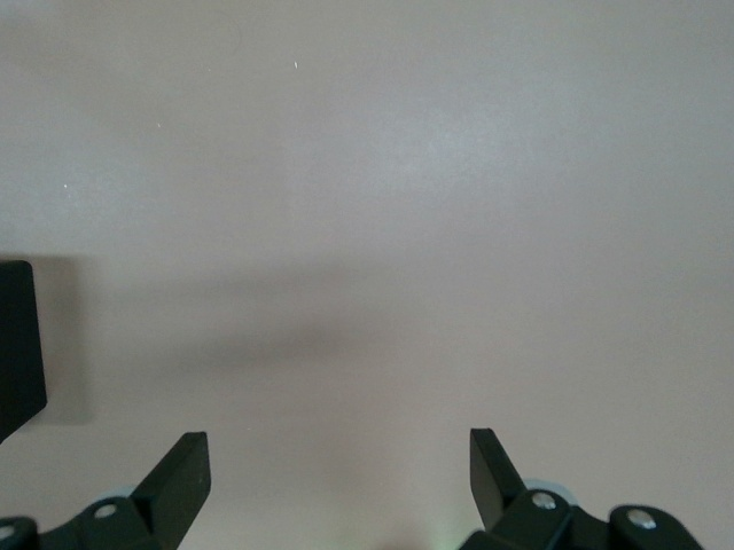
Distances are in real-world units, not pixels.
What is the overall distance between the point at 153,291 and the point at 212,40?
0.349m

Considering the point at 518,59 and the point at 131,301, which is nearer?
the point at 518,59

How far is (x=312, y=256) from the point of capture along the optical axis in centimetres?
61.6

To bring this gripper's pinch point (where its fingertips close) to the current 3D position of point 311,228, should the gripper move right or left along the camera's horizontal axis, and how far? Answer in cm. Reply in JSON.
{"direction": "left", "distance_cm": 6.9}

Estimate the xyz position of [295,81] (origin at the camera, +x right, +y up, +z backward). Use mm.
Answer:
(-97, 255, -577)

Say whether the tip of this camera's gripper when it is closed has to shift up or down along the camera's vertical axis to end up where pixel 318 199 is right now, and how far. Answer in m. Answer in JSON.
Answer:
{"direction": "up", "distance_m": 0.164}

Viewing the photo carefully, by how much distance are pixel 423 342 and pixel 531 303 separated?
16.1 centimetres

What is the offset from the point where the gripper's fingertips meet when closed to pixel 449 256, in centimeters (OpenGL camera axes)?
(12.0, 8.8, -44.9)

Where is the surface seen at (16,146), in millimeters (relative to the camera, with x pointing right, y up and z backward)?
(-479, 178, -597)

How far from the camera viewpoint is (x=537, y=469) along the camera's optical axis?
0.664 m

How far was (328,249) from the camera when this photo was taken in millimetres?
614

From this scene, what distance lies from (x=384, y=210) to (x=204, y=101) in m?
0.278

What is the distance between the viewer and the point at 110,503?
10.9 centimetres

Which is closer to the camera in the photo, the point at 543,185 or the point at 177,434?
the point at 543,185

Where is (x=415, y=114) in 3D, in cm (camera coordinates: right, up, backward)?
(6.0, 21.4, -58.1)

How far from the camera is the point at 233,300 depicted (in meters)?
0.629

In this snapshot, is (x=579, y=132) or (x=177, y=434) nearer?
(x=579, y=132)

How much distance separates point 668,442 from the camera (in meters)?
0.653

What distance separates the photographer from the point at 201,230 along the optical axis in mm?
613

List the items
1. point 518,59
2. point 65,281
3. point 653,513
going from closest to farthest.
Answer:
point 653,513 < point 518,59 < point 65,281

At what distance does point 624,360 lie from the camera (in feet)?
2.076

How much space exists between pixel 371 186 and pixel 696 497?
0.676 m

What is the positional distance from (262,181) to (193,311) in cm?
21.0

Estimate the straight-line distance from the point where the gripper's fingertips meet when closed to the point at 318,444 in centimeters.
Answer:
54.0

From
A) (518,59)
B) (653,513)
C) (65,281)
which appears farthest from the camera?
(65,281)

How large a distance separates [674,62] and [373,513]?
760 millimetres

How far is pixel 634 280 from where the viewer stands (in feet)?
2.011
